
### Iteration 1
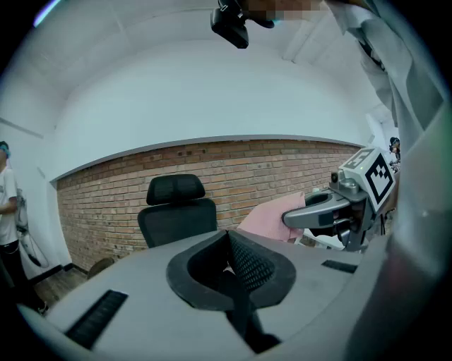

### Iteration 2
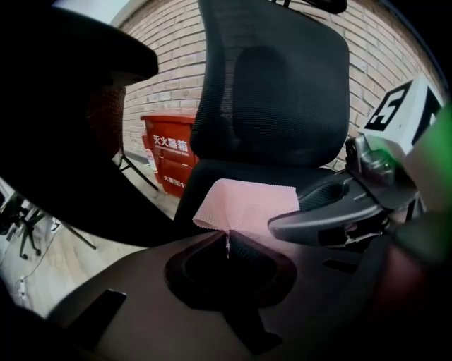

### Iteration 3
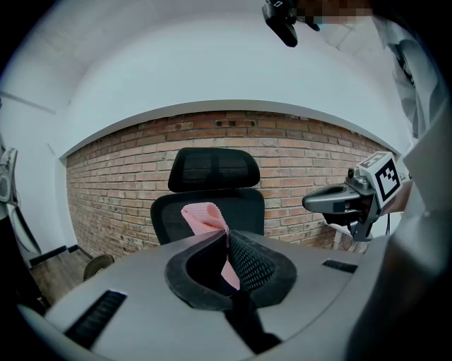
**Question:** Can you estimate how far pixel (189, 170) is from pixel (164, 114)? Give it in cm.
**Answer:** 42.5 cm

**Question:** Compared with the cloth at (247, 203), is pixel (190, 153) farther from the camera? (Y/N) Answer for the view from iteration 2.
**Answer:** Y

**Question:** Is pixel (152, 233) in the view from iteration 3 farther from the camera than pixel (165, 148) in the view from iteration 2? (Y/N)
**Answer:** Y

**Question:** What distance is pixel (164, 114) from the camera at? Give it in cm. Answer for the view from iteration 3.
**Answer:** 50.0 cm

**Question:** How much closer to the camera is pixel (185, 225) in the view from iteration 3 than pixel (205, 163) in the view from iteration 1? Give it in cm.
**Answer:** 42.6 cm

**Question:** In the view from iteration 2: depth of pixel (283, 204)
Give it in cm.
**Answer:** 12.8 cm

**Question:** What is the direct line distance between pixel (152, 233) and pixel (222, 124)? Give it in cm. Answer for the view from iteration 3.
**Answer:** 81.6 cm

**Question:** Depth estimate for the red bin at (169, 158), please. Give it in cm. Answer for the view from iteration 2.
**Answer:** 49.4 cm

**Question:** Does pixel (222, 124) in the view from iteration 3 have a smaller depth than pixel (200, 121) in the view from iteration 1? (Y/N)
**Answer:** Y

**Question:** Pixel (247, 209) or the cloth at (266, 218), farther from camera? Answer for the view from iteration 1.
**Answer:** pixel (247, 209)

